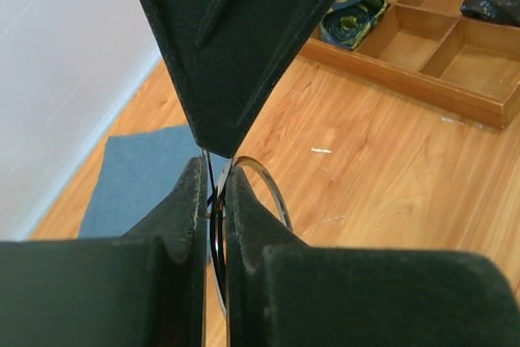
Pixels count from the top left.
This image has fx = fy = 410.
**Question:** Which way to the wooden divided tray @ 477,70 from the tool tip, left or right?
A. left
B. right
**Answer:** B

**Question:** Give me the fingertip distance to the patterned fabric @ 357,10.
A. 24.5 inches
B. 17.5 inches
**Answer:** B

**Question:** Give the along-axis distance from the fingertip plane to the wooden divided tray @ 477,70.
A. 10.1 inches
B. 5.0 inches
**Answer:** A

